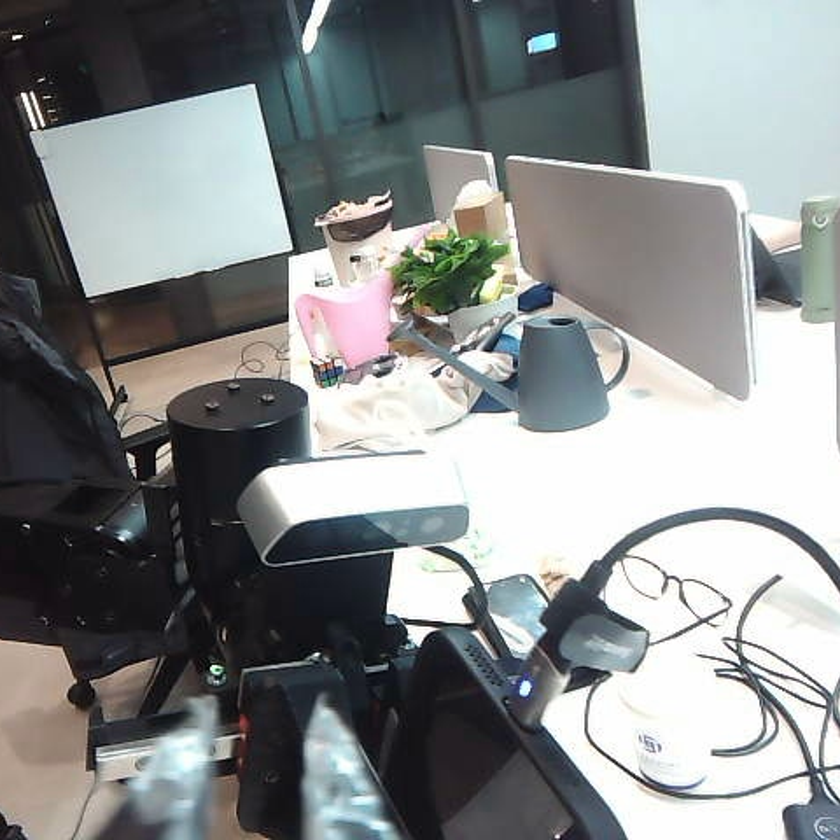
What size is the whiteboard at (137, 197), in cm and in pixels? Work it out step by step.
Actual span ≈ 118.2 cm
Endpoints: (60, 215), (274, 167)
Apparent span = √((274 − 60)² + (215 − 167)²) = 219 px
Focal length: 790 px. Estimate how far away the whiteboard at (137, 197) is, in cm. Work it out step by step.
Depth = focal length × actual span / apparent span = 790 × 118.2 / 219 = 426.4 cm
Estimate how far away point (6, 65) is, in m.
5.102
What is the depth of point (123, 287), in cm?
444.4
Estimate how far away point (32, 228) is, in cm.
543.5
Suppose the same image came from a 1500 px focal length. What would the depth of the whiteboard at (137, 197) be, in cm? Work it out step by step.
Depth = focal length × actual span / apparent span = 1500 × 118.2 / 219 = 809.6 cm
